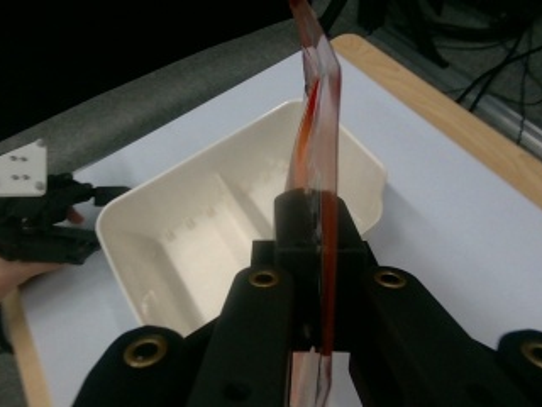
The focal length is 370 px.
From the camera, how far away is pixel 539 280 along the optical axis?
0.344 m

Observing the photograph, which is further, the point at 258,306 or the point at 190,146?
the point at 190,146

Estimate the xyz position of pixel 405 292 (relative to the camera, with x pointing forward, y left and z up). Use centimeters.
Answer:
(6.9, -2.5, -1.7)

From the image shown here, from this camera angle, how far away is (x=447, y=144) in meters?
0.430

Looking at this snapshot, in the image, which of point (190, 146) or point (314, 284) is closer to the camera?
point (314, 284)

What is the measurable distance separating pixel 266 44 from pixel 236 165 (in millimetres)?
1197

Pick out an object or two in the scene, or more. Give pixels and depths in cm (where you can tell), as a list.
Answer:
- packet (315, 109)
- tub (232, 221): 40.5 cm

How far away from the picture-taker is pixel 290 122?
0.383m

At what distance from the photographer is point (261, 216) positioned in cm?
40.7

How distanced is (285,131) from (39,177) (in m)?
0.230

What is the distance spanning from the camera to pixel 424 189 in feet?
1.327

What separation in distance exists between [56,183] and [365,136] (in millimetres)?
345

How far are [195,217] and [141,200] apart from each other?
7.3 cm

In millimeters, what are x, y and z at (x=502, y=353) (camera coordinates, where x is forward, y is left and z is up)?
(57, -36, -23)

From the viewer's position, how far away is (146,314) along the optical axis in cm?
29.4

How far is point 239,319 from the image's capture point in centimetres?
6.2

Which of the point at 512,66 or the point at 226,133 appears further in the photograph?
the point at 512,66

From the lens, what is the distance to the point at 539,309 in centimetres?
33.1
